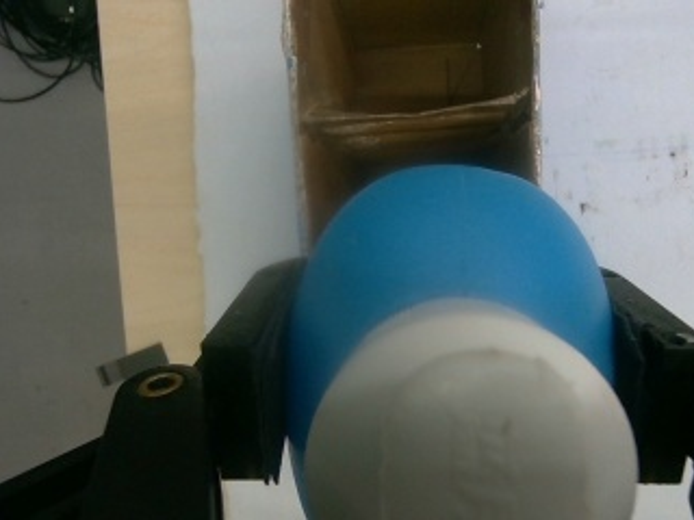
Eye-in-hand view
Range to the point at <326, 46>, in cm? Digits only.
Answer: 26.5
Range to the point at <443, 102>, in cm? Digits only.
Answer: 35.3
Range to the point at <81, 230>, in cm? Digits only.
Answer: 115.8
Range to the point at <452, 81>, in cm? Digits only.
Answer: 35.1
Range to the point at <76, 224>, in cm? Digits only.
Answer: 115.9
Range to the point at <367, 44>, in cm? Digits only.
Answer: 34.9
